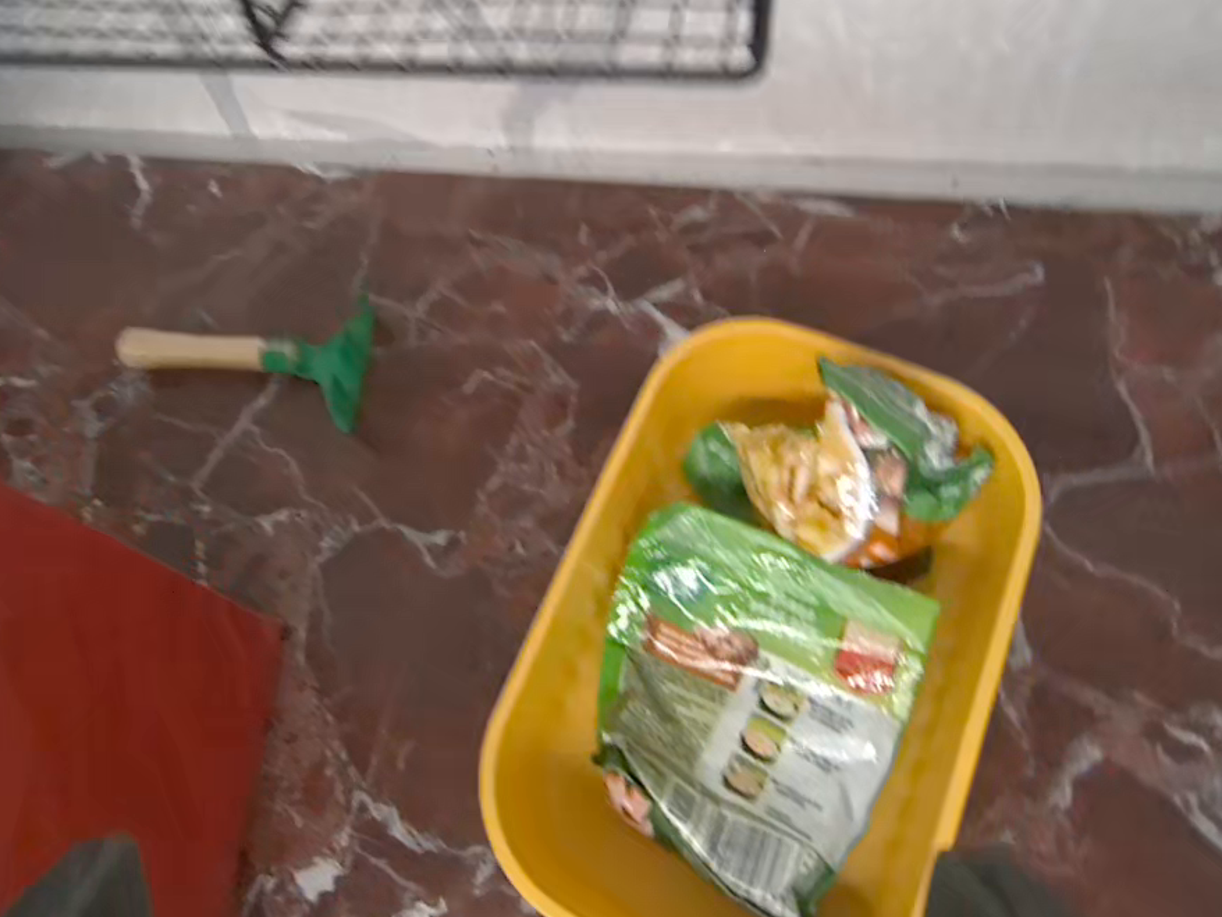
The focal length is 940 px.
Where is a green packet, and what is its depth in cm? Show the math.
Position in the image: (767, 656)
Opposite edges: (603, 671), (886, 773)
Apparent span = sqrt((886 - 603)^2 + (773 - 671)^2) = 301 px
Actual span ≈ 12.1 cm
Depth = focal length * actual span / apparent span = 940 * 12.1 / 301 = 37.8 cm
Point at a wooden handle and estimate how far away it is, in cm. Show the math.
Position in the image: (145, 348)
Opposite edges: (117, 348), (264, 350)
Apparent span = sqrt((264 - 117)^2 + (350 - 348)^2) = 147 px
Actual span ≈ 8.9 cm
Depth = focal length * actual span / apparent span = 940 * 8.9 / 147 = 56.9 cm
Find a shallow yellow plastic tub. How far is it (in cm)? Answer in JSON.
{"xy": [627, 899], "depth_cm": 36.1}
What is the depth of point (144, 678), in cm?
36.1
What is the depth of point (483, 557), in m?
0.469
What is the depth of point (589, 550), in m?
0.397
